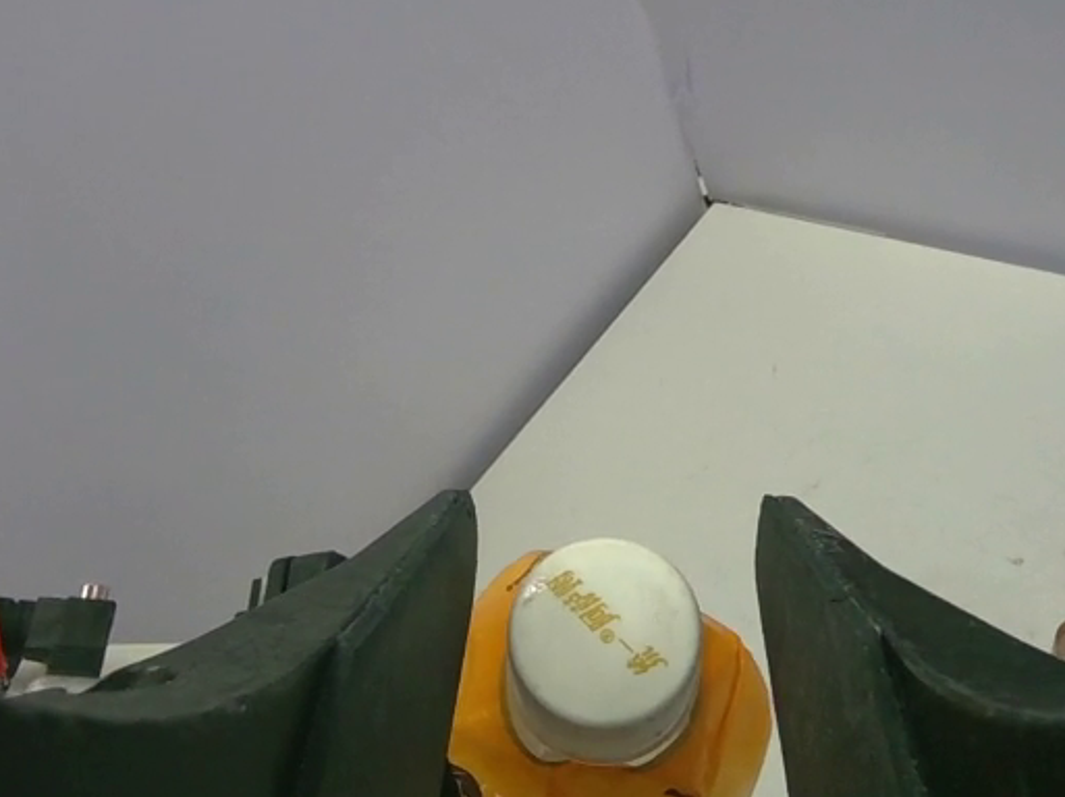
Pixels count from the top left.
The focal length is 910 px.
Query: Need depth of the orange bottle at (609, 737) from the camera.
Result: About 132 mm from the camera.
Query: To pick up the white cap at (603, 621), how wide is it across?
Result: roughly 28 mm
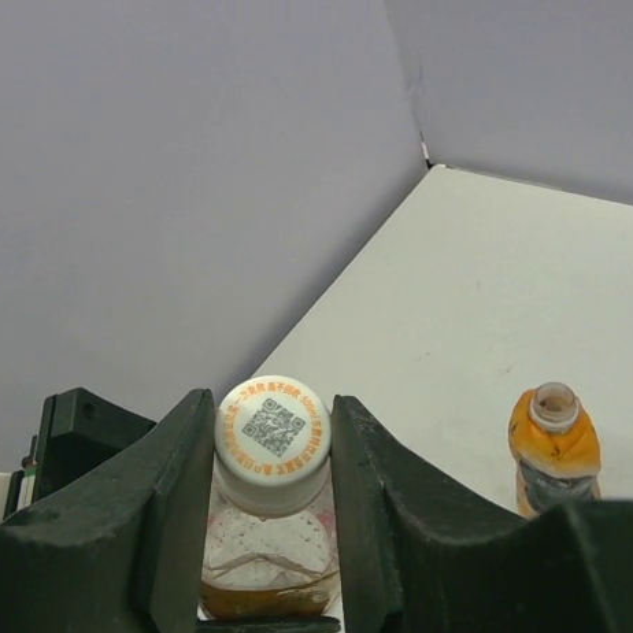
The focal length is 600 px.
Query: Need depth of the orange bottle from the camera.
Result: About 405 mm from the camera.
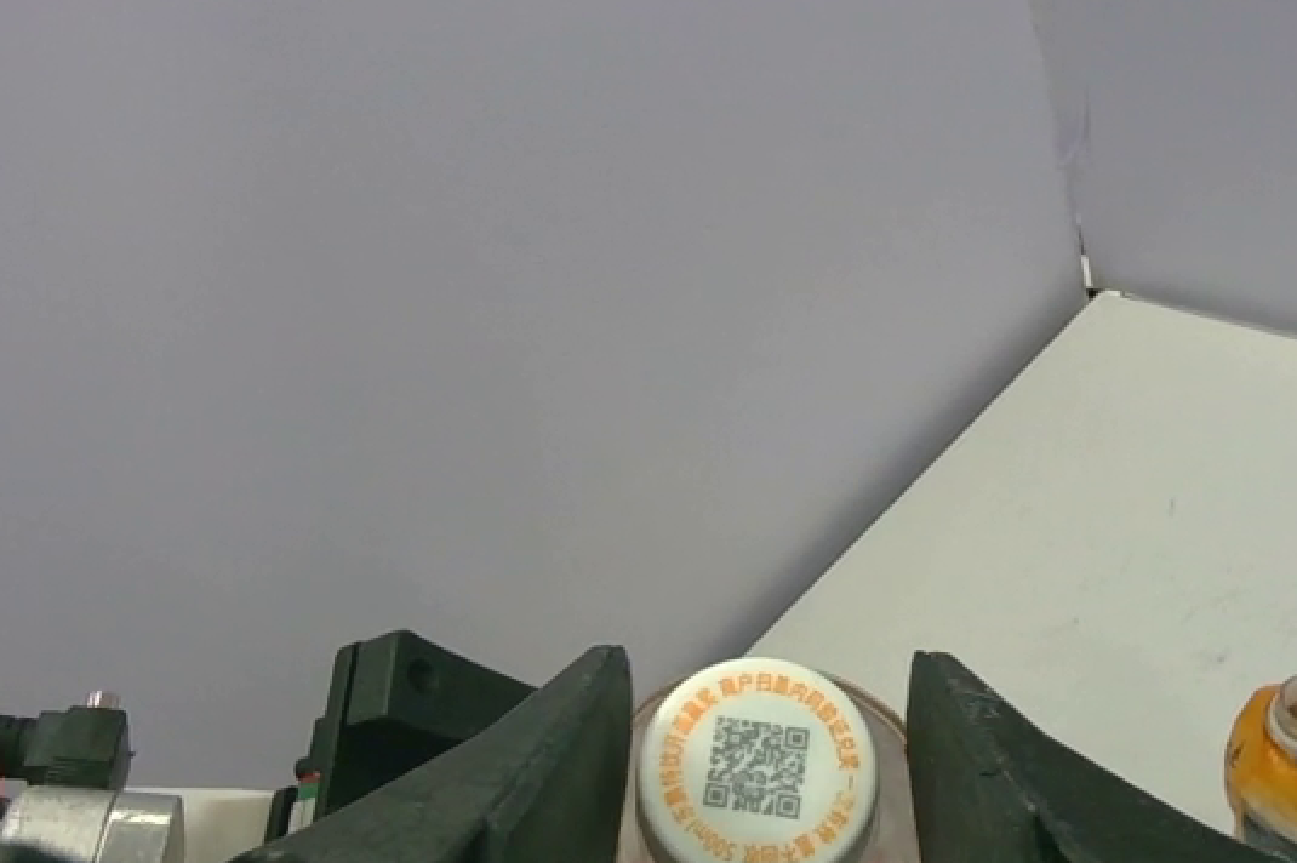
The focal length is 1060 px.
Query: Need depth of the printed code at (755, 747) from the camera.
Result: About 129 mm from the camera.
